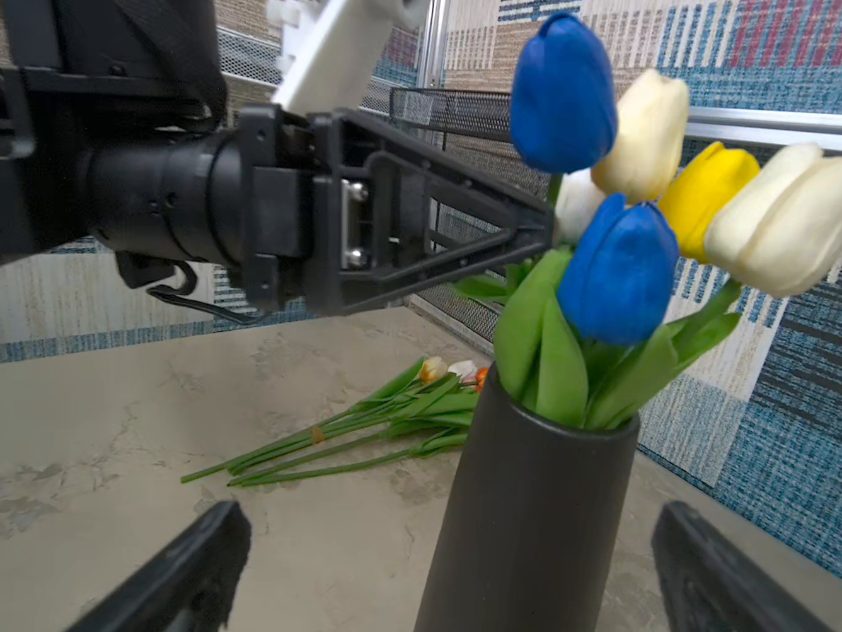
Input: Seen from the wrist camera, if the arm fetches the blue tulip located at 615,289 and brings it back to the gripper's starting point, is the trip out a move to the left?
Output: No
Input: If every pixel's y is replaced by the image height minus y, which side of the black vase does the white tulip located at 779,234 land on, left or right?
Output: Right
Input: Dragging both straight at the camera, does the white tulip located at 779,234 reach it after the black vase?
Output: No
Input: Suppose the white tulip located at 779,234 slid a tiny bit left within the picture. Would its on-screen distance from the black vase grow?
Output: No
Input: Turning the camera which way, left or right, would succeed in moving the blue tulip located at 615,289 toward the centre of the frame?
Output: Right
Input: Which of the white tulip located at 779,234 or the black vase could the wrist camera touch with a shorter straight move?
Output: The white tulip
